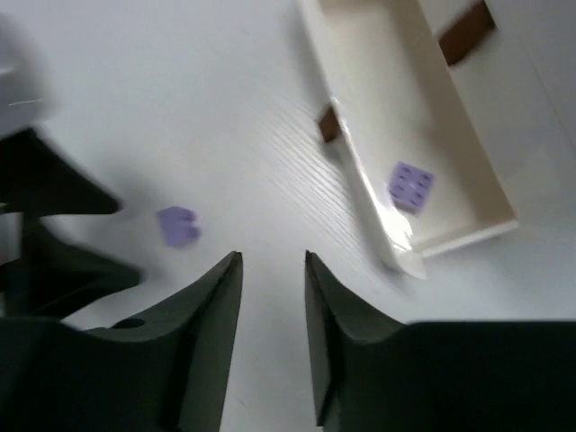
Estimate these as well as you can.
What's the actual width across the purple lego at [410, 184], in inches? 1.3 in
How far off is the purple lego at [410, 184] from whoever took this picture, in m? 0.288 m
